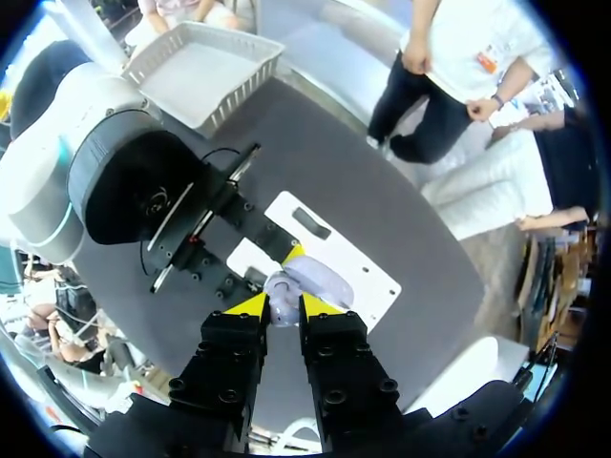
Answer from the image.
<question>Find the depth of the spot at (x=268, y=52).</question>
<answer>Roughly 11.6in from the viewpoint.</answer>
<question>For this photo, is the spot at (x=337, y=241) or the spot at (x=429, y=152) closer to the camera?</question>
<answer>The spot at (x=337, y=241), by the look of it.</answer>
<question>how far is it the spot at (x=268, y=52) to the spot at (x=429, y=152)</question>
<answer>Around 25.6in, point to point.</answer>
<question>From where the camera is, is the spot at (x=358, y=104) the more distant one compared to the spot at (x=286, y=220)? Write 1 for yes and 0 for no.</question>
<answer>1</answer>
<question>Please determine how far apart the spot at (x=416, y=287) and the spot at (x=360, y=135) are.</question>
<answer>Roughly 12.8in in a straight line.</answer>
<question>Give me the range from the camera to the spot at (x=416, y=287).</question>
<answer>I'd estimate 13.6in.</answer>
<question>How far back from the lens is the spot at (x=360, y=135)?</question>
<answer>13.7in or so.</answer>
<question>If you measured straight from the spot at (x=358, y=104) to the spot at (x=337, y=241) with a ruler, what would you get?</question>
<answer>Somewhere around 44.6in.</answer>
